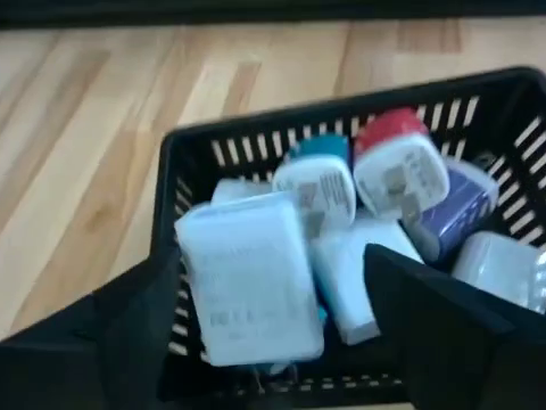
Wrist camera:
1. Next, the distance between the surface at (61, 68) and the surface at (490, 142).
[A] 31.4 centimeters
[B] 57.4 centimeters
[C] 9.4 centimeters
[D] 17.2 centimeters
[A] 31.4 centimeters
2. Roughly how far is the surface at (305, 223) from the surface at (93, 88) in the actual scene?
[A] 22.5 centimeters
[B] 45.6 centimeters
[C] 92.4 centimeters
[A] 22.5 centimeters
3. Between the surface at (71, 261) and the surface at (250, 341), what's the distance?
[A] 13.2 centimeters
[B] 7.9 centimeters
[A] 13.2 centimeters
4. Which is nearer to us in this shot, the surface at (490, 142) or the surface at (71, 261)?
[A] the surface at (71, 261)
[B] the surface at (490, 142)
[B] the surface at (490, 142)
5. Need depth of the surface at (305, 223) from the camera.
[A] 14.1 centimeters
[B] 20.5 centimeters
[A] 14.1 centimeters
